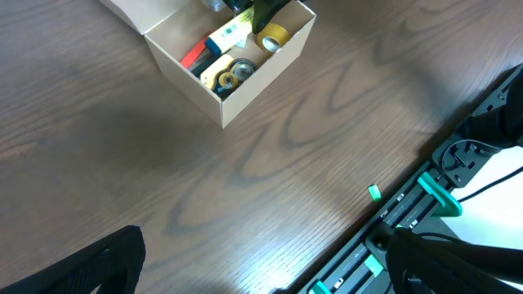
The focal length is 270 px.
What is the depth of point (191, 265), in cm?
35.9
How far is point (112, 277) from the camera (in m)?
0.079
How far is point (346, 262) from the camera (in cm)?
36.5
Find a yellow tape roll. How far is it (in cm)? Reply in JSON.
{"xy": [273, 37], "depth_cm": 41.1}
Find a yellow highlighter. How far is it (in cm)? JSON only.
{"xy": [237, 28], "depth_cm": 31.3}
